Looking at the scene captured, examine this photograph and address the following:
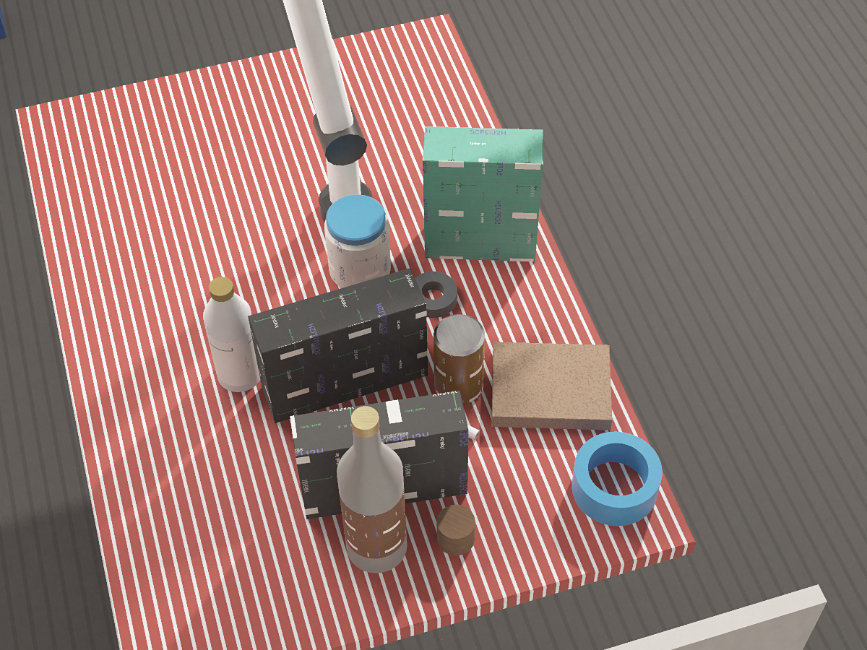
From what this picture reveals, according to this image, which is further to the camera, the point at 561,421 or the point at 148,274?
the point at 148,274

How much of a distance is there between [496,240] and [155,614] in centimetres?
69.4

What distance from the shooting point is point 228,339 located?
1.81m

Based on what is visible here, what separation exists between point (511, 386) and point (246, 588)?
0.43 meters

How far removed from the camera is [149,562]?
1764 mm

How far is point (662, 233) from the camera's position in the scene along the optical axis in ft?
9.93

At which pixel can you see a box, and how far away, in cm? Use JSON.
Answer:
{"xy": [551, 386], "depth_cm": 188.1}

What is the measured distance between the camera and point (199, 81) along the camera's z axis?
2256 millimetres

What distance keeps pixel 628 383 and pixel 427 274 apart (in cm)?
91.4

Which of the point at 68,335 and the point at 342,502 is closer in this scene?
the point at 342,502

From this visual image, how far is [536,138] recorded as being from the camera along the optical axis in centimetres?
189.4

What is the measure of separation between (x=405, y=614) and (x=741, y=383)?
127.9cm

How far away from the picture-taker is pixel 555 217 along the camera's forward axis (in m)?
3.06

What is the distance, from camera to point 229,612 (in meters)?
1.72

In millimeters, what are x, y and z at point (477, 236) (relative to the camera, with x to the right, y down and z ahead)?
(62, -125, 1995)

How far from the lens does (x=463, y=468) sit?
176.1 centimetres

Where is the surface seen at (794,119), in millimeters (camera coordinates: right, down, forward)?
(819, -466, 3217)

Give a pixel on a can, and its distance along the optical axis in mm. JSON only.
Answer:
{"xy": [459, 356], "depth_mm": 1799}

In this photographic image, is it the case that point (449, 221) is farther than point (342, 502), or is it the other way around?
point (449, 221)
